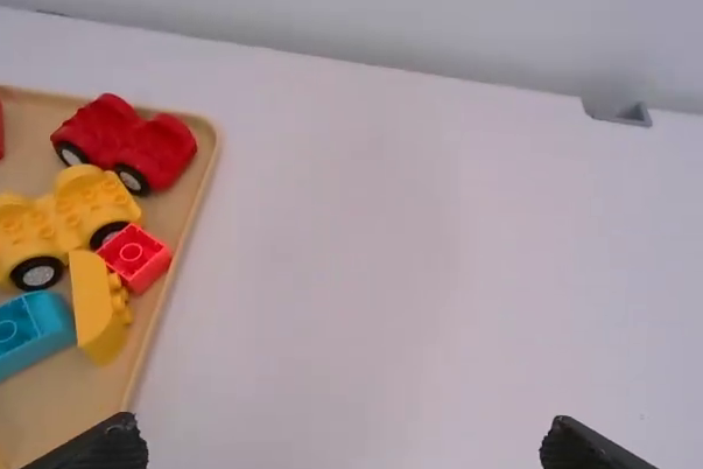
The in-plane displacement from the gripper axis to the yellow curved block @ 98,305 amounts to 13.5 cm to the left and 5.3 cm down.
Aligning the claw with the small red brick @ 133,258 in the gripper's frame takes 13.2 cm to the left and 4.4 cm down.
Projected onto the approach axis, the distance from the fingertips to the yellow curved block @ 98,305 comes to 14.9 cm.
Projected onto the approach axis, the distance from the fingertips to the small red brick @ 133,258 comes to 19.4 cm.
